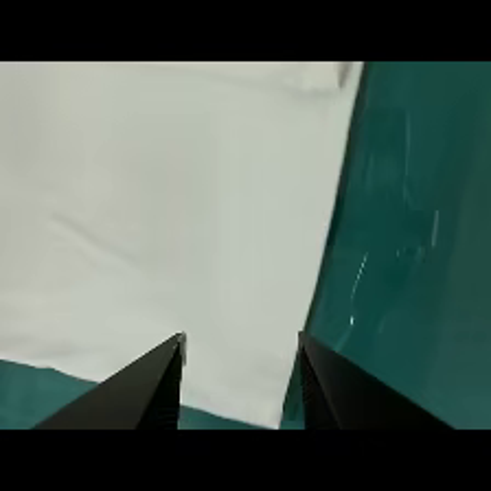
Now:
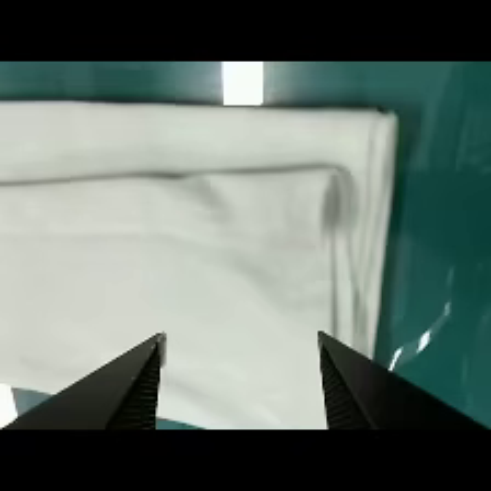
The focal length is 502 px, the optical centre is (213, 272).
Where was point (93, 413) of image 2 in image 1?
on the gripper
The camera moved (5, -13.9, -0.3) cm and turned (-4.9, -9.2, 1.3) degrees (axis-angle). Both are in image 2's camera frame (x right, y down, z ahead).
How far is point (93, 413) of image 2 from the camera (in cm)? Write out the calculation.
Match in image 1: it moves with the camera, so can't triangulate
Depth by eye: about 11.2 cm
